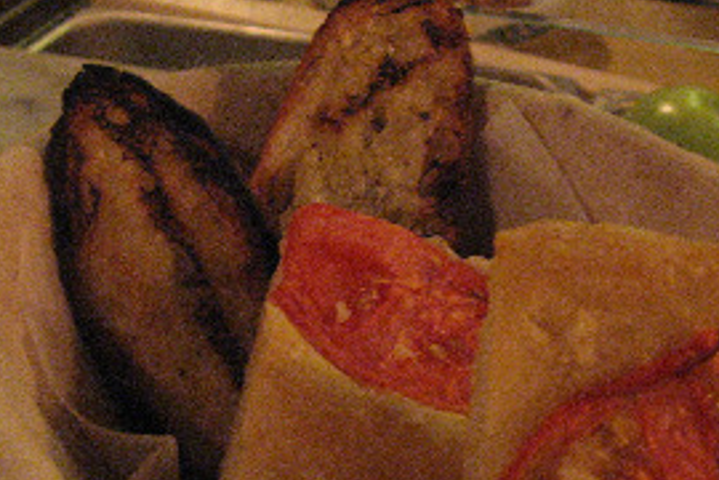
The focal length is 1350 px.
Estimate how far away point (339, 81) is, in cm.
31.1
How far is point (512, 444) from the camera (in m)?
0.224
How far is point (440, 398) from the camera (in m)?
0.255
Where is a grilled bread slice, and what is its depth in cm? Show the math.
Position in the image: (158, 257)
Opposite edges: (110, 70), (211, 476)
Span in pixels = sqrt((211 - 110)^2 + (476 - 70)^2) = 418 px
True span ≈ 8.9 cm
Depth = focal length * true span / span in pixels = 1350 * 8.9 / 418 = 28.7 cm
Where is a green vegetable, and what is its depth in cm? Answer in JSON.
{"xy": [712, 129], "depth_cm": 50.6}
